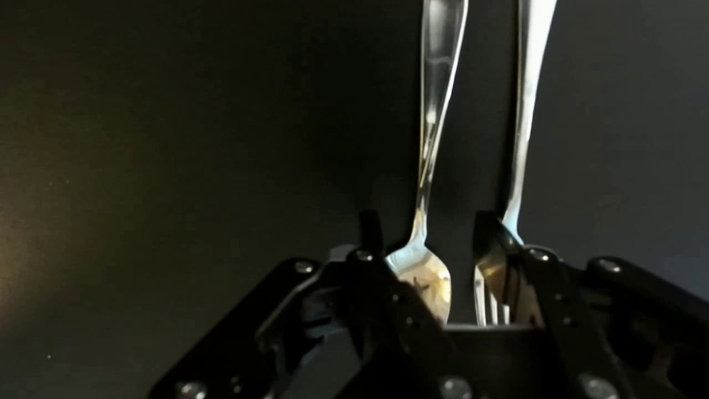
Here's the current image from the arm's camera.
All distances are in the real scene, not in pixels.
distance from the spot at (483, 259) to the spot at (242, 31) ... 13 centimetres
distance from the spot at (283, 24) to the spot at (554, 91) ... 12 centimetres
distance from the spot at (24, 274) to the spot at (66, 247) ... 3 centimetres
